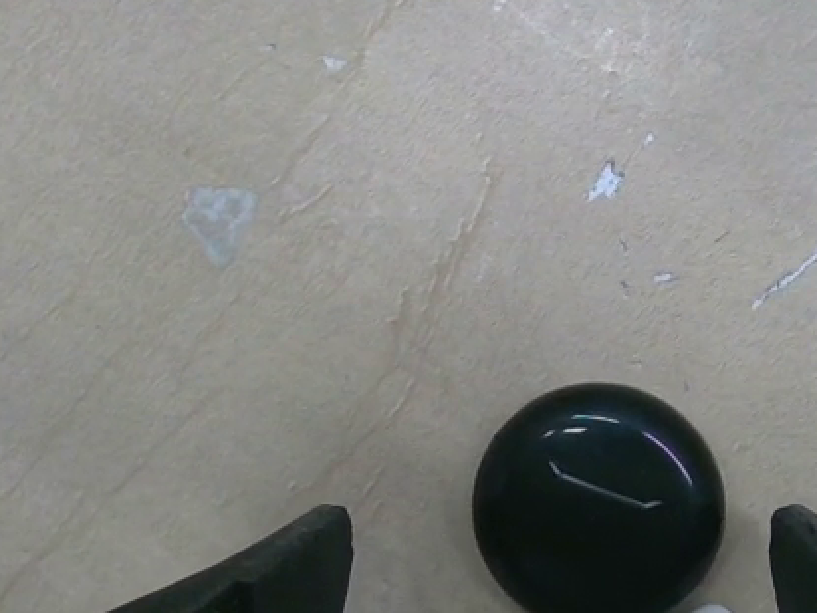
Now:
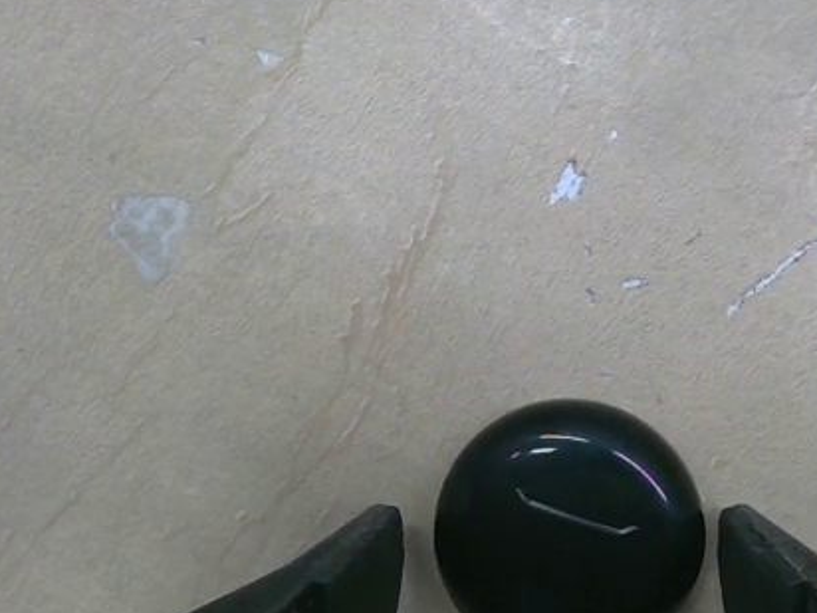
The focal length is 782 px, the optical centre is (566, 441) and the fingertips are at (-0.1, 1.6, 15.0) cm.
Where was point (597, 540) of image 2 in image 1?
[624, 513]
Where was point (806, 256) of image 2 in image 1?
out of view
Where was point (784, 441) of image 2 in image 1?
[803, 429]
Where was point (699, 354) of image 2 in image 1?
[724, 344]
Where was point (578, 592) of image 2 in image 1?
[604, 561]
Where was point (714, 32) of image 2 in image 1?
[747, 44]
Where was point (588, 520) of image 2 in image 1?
[616, 493]
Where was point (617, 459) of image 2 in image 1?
[645, 439]
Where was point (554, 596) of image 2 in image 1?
[582, 564]
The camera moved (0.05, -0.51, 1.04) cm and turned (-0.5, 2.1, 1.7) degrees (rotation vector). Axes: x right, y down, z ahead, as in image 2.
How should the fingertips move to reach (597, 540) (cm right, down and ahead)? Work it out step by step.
In image 1: (624, 513)
Lens distortion: small
Corrected for the turn = (624, 513) rotated by (0.5, -2.1, -1.7) degrees = (597, 505)
Disparity in y = 505 - 540 = -35 px
Pixels from centre = 505 - 441 = 64 px
Depth = (focal length × move down - pixels from centre × move ahead) / disparity = (782 × (-0.51) - 64 × 1.04) / (-35) = (-398.82 - 66.56) / (-35) = -465.38 / (-35) = 13.3 cm
Right of the camera = (x - centre x) × depth / focal length = (597 - 566) × 13.3 / 782 = 0.5 cm
Down from the camera = (y - centre y) × depth / focal length = (540 - 441) × 13.3 / 782 = 1.7 cm
Offset = (right, down, depth) - fingertips = (0.5, 1.7, 13.3) - (-0.1, 1.6, 15.0) = (0.6, 0.1, -1.7) cm
If I closed now, would that point be between the fingertips? maybe
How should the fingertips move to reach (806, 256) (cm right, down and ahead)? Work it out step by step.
In image 1: out of view, so can't triangulate
Depth ≈ 14.8 cm
Right of the camera = (x - centre x) × depth / focal length = (806 - 566) × 14.8 / 782 = 4.5 cm
Down from the camera = (y - centre y) × depth / focal length = (256 - 441) × 14.8 / 782 = -3.5 cm
Offset = (right, down, depth) - fingertips = (4.5, -3.5, 14.8) - (-0.1, 1.6, 15.0) = (4.6, -5.1, -0.2) cm
If I closed now, would that point be between the fingertips? no
